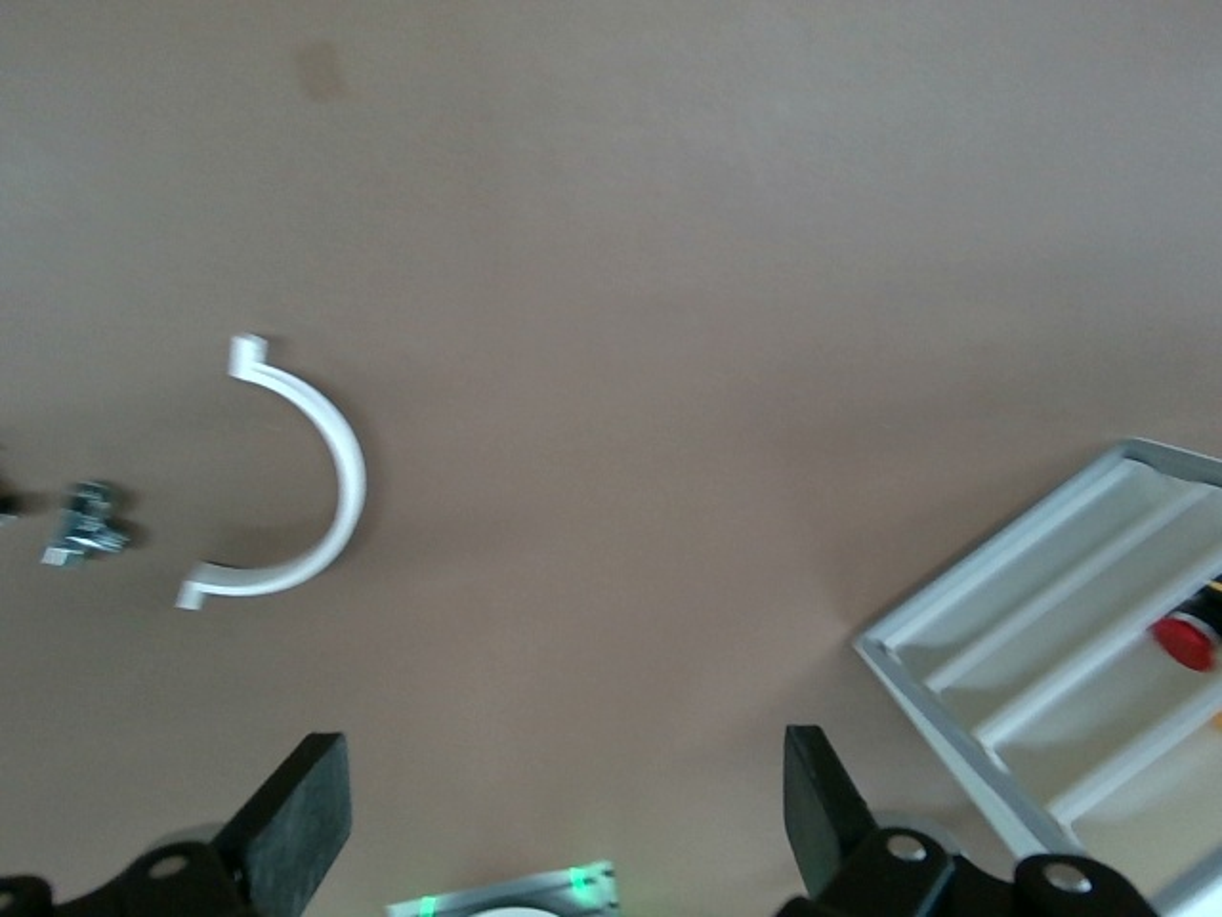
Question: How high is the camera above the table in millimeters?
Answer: 515 millimeters

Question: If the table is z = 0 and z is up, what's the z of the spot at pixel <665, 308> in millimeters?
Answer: 0 millimeters

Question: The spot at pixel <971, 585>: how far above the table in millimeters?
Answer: 21 millimeters

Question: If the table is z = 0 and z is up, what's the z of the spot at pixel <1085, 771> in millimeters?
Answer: 193 millimeters

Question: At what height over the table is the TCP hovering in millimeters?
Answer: 378 millimeters

